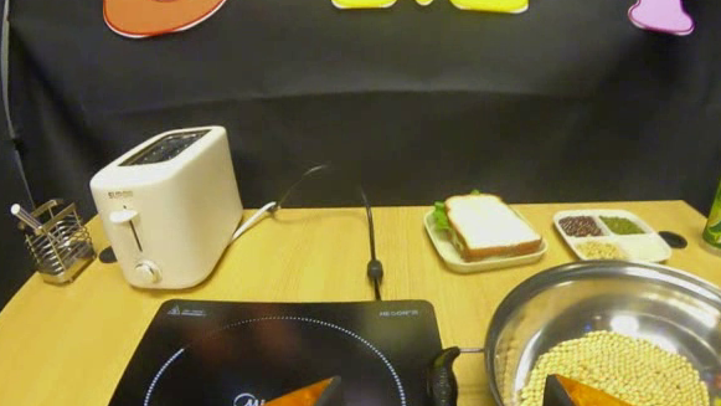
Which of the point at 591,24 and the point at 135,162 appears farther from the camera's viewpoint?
the point at 591,24

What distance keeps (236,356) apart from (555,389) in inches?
9.67

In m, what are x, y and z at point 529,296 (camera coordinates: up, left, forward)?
(-0.089, -0.138, 0.300)

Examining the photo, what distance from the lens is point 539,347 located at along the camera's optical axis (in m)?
0.288

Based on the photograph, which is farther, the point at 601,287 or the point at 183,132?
the point at 183,132

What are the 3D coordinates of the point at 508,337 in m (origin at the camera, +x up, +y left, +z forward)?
(-0.120, -0.111, 0.276)

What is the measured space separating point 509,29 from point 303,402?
0.682 m

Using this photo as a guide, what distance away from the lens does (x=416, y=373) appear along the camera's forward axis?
261mm

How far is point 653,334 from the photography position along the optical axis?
27.2cm

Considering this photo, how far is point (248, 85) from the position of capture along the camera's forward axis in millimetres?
635

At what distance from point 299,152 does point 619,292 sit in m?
0.547

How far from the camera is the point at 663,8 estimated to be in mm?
521

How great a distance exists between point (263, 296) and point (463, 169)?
0.436 m

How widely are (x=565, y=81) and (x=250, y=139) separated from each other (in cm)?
57.0

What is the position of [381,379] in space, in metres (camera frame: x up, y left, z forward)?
(-0.142, -0.009, 0.258)

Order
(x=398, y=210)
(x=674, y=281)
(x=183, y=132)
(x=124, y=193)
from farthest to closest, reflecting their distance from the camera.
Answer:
1. (x=398, y=210)
2. (x=183, y=132)
3. (x=124, y=193)
4. (x=674, y=281)

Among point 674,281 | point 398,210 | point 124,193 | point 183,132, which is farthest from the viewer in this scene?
point 398,210

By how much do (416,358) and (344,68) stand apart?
0.526 meters

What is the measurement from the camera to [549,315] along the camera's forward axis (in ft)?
0.991

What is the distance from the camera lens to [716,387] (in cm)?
19.3

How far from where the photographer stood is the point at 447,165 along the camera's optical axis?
0.689 metres

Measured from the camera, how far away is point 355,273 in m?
0.467

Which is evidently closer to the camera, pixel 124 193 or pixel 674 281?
pixel 674 281
